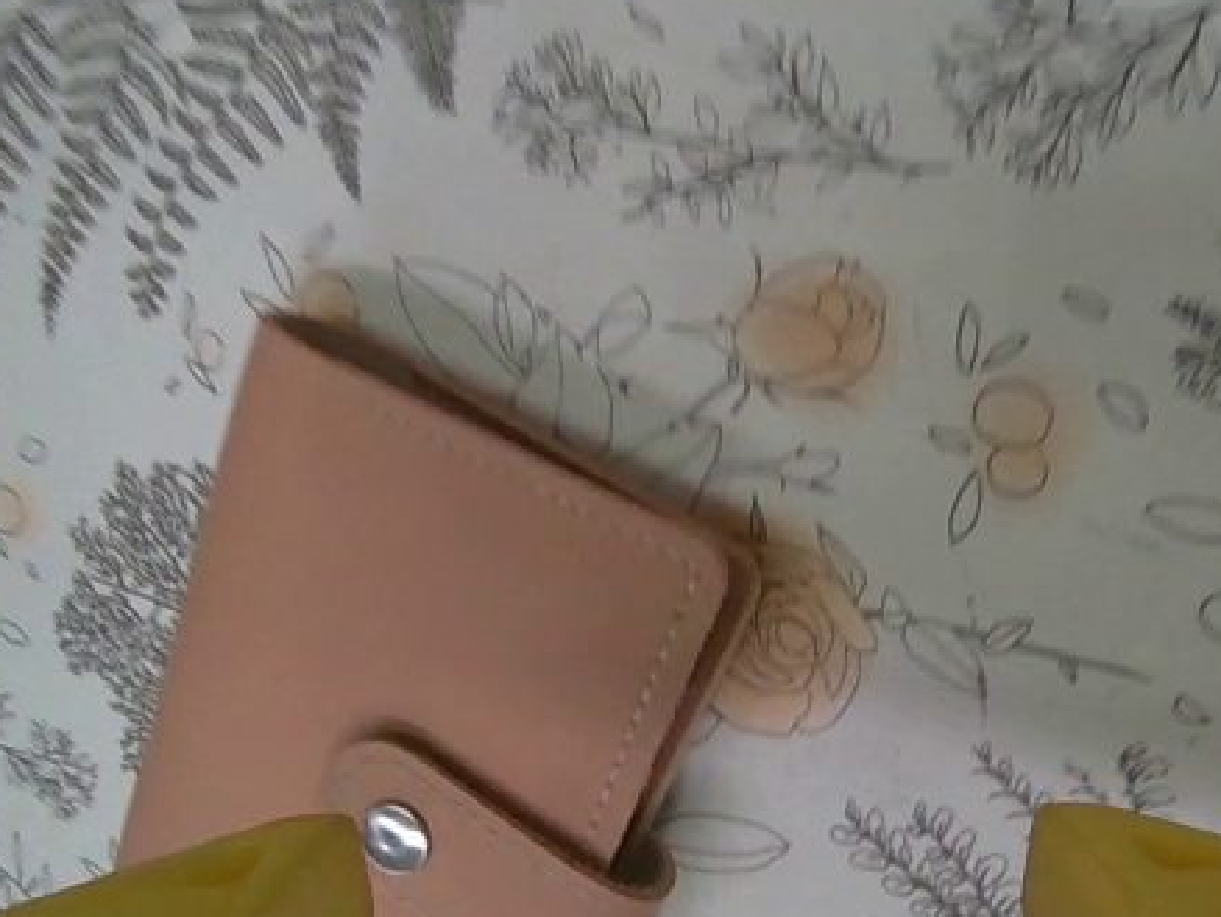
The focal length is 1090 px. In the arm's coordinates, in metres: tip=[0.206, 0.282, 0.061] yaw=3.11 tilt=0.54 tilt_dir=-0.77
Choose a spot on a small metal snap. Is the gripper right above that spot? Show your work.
Small metal snap: pixel (394, 834)
Going straight down, the gripper lands at: (847, 701)
Offset right in the image ~ -0.054 m
Offset up in the image ~ -0.019 m
Image right, in the arm's axes = (cos(yaw), sin(yaw)) = (cos(3.11), sin(3.11)) = (-1.000, 0.032)
Image up, in the arm's axes = (-sin(yaw), cos(yaw)) = (-0.032, -1.000)
Move = offset right * image right + offset up * image up = -0.054 * (-1.000, 0.032) + (-0.019) * (-0.032, -1.000) = (0.055, 0.017) m
New position = tip + move = (0.206, 0.282) + (0.055, 0.017) = (0.261, 0.299) m
Length of the move = sqrt(0.055**2 + 0.017**2) = 0.058 m
Lined up (within 0.02 m)? 0.058 >= 0.02, so no
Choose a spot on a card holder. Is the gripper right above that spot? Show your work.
Card holder: pixel (444, 639)
Going straight down, the gripper lands at: (847, 701)
Offset right in the image ~ -0.047 m
Offset up in the image ~ 0.008 m
Image right, in the arm's axes = (cos(yaw), sin(yaw)) = (cos(3.11), sin(3.11)) = (-1.000, 0.032)
Image up, in the arm's axes = (-sin(yaw), cos(yaw)) = (-0.032, -1.000)
Move = offset right * image right + offset up * image up = -0.047 * (-1.000, 0.032) + 0.008 * (-0.032, -1.000) = (0.047, -0.010) m
New position = tip + move = (0.206, 0.282) + (0.047, -0.010) = (0.253, 0.272) m
Length of the move = sqrt(0.047**2 + (-0.010)**2) = 0.048 m
Lined up (within 0.02 m)? 0.048 >= 0.02, so no
